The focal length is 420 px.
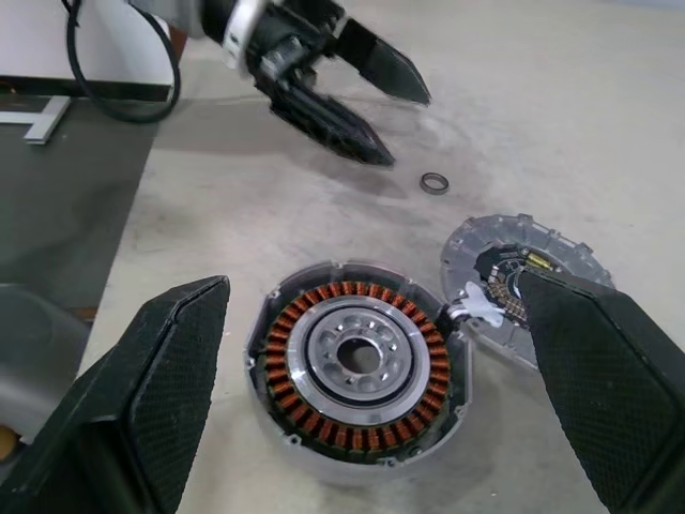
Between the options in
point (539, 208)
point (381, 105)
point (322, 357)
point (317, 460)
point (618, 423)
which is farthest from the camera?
point (381, 105)

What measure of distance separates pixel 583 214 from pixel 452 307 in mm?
177

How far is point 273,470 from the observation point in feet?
0.543

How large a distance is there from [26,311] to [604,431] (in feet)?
1.310

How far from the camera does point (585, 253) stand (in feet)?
0.742

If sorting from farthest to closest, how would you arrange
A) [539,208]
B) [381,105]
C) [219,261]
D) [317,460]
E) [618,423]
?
[381,105]
[539,208]
[219,261]
[317,460]
[618,423]

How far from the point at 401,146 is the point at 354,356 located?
20.5 cm

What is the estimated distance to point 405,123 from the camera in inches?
13.99

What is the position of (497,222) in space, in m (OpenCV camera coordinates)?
(0.088, -0.019, 0.231)

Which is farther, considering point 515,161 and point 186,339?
point 515,161

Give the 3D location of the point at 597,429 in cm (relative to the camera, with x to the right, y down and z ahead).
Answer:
(4.5, 3.0, 7.2)

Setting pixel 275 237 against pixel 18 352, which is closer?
pixel 275 237

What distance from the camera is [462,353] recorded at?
0.592ft

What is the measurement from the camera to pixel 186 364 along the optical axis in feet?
0.247

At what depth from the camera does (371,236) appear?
0.857 ft

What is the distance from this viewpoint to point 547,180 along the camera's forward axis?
326 millimetres

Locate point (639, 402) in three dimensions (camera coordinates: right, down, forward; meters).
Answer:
(0.045, 0.022, 0.062)

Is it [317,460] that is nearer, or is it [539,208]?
[317,460]

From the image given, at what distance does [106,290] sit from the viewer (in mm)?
213

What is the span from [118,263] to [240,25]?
145mm

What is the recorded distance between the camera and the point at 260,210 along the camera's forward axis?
26.5 centimetres

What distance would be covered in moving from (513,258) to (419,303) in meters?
0.060

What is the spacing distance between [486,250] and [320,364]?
0.109 m
